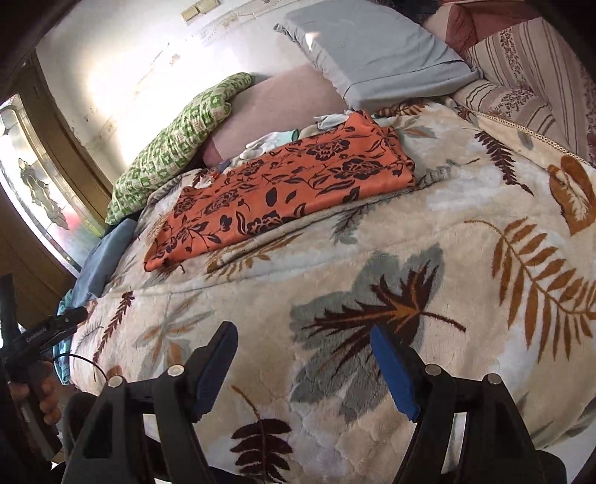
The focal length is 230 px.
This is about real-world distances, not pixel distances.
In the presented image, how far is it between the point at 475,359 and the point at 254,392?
0.180 m

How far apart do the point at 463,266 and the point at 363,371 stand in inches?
4.86

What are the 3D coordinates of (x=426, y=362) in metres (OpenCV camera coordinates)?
(0.089, 0.072, 0.137)

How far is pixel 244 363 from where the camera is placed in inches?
7.66

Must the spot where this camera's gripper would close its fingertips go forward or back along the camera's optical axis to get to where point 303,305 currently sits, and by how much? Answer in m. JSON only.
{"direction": "forward", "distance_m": 0.085}

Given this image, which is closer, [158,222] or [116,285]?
[116,285]

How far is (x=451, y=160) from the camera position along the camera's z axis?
0.876ft

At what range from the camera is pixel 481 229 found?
0.170m

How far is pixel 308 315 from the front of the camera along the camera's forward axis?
0.205m

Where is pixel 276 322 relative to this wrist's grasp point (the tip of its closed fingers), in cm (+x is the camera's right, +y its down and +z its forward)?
(-2.6, 2.1, 8.4)

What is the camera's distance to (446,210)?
0.210 meters

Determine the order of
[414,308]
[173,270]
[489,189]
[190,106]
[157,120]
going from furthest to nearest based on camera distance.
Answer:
[157,120] > [190,106] > [173,270] > [489,189] > [414,308]

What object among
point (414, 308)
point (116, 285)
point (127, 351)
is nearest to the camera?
point (414, 308)

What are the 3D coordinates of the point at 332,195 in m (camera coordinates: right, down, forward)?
(0.037, -0.083, 0.273)

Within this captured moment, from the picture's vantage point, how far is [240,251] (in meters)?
0.299

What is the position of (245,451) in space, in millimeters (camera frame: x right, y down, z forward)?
(-49, 163, 144)

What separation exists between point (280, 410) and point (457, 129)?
510 millimetres

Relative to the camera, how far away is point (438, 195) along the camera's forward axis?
0.231m

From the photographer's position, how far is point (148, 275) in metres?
0.404

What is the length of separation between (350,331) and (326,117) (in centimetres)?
53.2

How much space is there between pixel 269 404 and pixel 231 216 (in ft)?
0.857

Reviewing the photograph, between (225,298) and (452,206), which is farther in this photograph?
(225,298)

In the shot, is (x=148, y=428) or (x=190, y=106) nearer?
(x=148, y=428)

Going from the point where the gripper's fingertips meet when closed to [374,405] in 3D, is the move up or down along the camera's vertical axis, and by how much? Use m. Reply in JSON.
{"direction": "down", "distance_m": 0.065}

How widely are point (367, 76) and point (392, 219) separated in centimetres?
38.4

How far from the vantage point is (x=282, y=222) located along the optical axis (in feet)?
0.983

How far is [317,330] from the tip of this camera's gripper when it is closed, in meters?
0.067
